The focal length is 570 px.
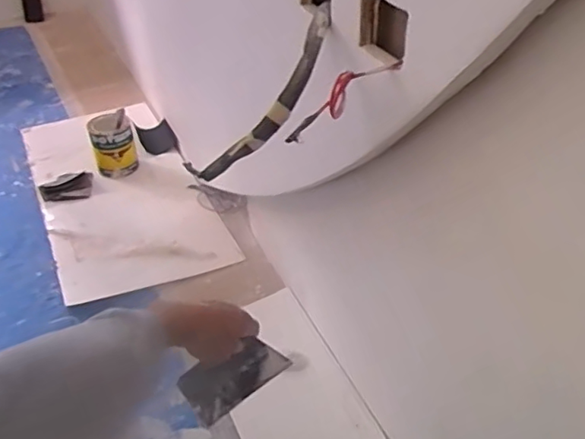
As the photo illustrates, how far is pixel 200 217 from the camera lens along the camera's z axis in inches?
55.74

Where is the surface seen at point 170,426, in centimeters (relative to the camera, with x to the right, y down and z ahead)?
(-19.9, 33.7, 93.0)

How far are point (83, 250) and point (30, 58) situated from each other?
1.36 meters

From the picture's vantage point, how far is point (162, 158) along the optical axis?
64.28 inches

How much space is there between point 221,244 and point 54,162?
23.23 inches

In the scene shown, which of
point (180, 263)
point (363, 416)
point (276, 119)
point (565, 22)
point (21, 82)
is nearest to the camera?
point (565, 22)

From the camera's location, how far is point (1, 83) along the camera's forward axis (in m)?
2.06

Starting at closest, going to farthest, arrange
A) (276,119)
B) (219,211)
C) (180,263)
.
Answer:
(276,119) < (180,263) < (219,211)

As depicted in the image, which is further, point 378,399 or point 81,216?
point 81,216

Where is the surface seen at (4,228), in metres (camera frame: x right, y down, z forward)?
(-0.707, 0.023, 1.400)

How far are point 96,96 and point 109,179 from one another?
0.58 metres

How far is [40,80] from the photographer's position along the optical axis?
209.9cm

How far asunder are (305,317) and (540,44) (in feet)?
2.54

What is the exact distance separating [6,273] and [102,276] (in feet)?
0.65

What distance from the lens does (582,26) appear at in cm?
38.1

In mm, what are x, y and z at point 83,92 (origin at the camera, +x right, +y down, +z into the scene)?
(-733, -446, 2000)

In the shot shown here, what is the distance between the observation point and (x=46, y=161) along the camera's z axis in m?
1.60

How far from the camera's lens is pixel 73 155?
1.58m

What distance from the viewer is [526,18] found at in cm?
38.5

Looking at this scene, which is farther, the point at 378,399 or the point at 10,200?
the point at 10,200

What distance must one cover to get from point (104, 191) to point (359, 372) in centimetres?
84.7

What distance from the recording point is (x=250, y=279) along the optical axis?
1.21m

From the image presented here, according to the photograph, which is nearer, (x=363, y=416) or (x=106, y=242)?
(x=363, y=416)
